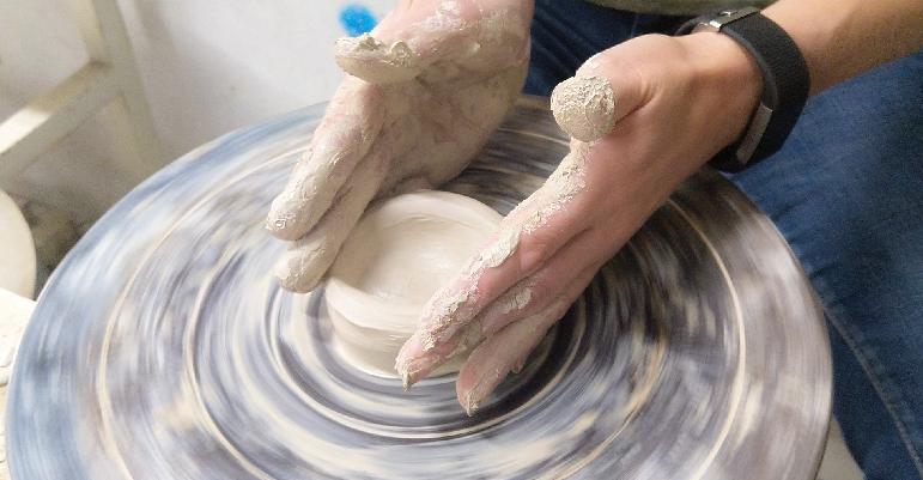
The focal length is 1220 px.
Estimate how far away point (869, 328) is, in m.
0.543
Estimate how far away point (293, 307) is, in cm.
48.8
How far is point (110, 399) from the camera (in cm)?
45.0
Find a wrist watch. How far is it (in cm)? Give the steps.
Position in the image: (775, 83)
Endpoints: (751, 7), (770, 155)
Size in the image = sqrt((770 - 751)^2 + (155 - 7)^2) = 149 px
Physical size: about 6.0 cm
Distance = focal length * physical size / size in the image = 1220 * 6.0 / 149 = 49.1 cm
